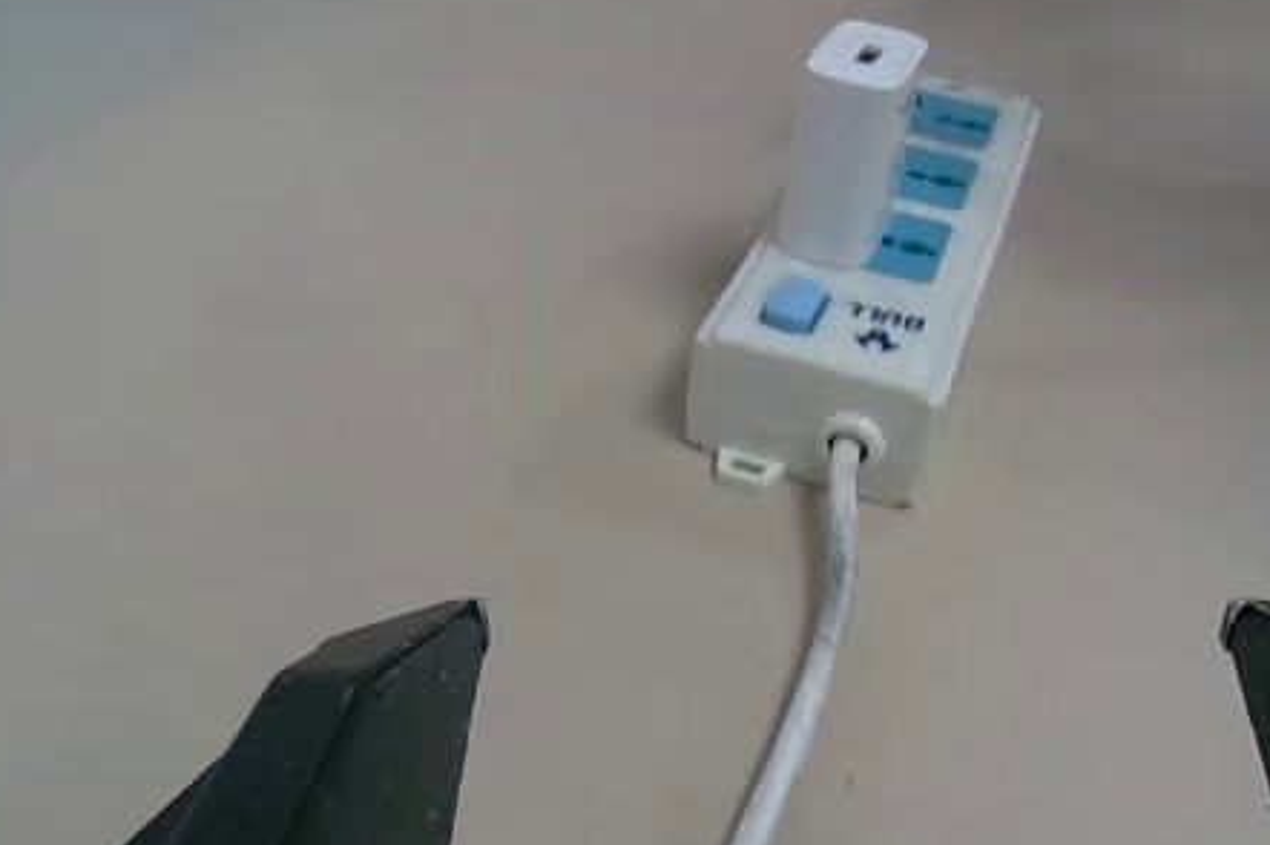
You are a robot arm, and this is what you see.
Question: Is the charger too wide for fingers limited to a 10 millimeters opening? Answer in JSON.
Answer: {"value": true}

Question: Using the charger as the origin, is the small blue switch up or down along the image's vertical axis? Answer in JSON.
Answer: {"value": "down"}

